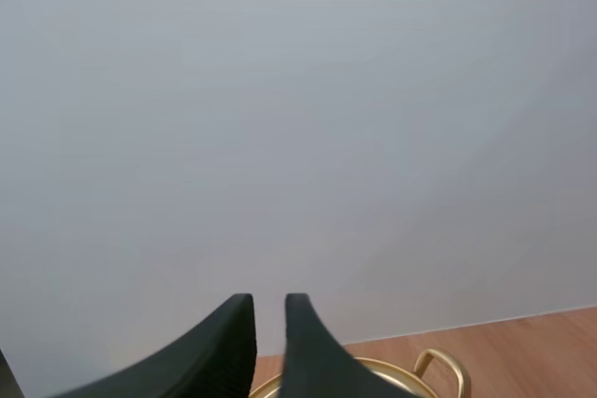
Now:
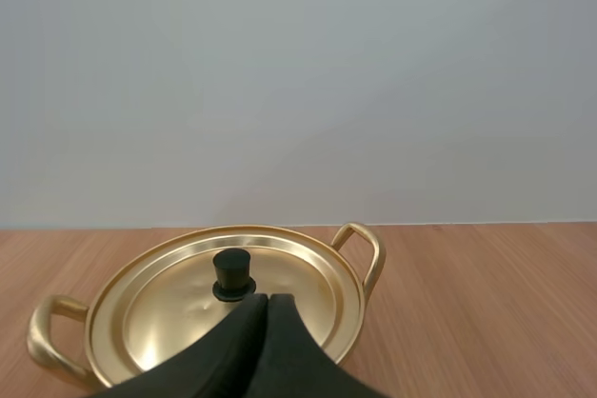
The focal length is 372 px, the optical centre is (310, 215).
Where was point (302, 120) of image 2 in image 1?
[364, 242]
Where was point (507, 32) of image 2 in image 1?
[542, 130]
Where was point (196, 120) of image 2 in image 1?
[271, 259]
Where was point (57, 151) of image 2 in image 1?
[160, 303]
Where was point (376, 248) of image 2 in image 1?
[459, 376]
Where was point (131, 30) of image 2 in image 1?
[212, 199]
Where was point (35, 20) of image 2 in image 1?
[143, 206]
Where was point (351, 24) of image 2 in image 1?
[393, 155]
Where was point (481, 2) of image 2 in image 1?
[508, 112]
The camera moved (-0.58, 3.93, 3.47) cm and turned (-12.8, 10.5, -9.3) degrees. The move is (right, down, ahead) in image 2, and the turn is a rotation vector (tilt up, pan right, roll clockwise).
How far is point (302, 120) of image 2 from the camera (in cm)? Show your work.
Match in image 1: (364, 242)
Lens distortion: small
Without the rotation = (364, 242) rotated by (12.8, -10.5, 9.3) degrees = (297, 162)
Disparity in y = 162 − 120 = 42 px
Pixels from centre = 162 − 215 = -53 px
Depth = (focal length × move down − pixels from centre × move ahead) ÷ disparity = (372 × 3.93 − (-53) × 3.47) ÷ 42 = (1461.96 − (-183.91)) ÷ 42 = 1645.87 ÷ 42 = 39.2 cm
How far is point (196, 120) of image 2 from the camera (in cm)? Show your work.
Match in image 1: (271, 259)
Lens distortion: small
Without the rotation = (271, 259) rotated by (12.8, -10.5, 9.3) degrees = (200, 163)
Disparity in y = 163 − 120 = 43 px
Pixels from centre = 163 − 215 = -52 px
Depth = (focal length × move down − pixels from centre × move ahead) ÷ disparity = (372 × 3.93 − (-52) × 3.47) ÷ 43 = (1461.96 − (-180.44)) ÷ 43 = 1642.4 ÷ 43 = 38.2 cm
